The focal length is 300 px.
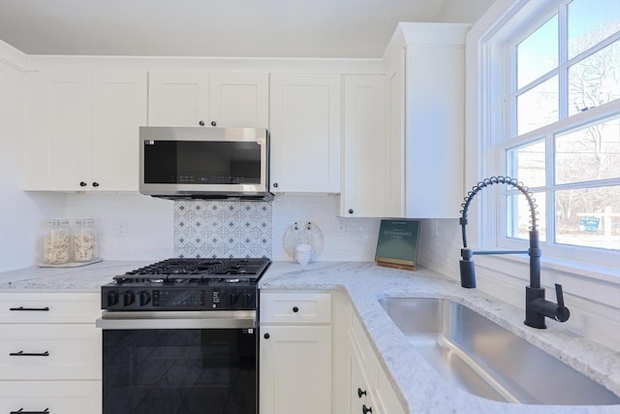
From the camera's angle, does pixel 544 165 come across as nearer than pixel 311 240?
Yes

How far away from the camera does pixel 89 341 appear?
158 centimetres

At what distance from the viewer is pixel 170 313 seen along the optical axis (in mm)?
1519

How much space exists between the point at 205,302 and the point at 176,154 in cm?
87

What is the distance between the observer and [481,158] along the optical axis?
147 cm

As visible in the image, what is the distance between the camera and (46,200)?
2061 millimetres

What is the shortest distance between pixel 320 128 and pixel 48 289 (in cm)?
178

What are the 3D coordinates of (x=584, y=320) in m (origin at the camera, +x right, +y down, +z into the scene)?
(0.84, 0.34, 0.90)

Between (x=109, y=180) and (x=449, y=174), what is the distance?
6.82ft

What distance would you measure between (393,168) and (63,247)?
2242 millimetres

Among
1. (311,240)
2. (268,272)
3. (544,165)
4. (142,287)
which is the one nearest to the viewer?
(544,165)

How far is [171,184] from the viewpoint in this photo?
1757 mm

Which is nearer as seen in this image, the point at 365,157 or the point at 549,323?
the point at 549,323

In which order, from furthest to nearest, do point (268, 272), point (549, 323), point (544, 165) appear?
point (268, 272) → point (544, 165) → point (549, 323)

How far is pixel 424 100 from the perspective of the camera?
1.59 metres

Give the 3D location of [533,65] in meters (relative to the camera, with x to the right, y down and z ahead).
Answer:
(0.96, -0.61, 1.28)

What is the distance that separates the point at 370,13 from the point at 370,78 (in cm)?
44

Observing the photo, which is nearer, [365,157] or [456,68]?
[456,68]

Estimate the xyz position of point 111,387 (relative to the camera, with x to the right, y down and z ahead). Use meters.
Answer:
(-1.00, 0.91, 1.50)

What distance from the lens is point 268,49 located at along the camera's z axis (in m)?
2.31

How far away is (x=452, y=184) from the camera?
159 centimetres

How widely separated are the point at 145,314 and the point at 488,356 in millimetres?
1559

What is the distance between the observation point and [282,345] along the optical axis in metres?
1.62
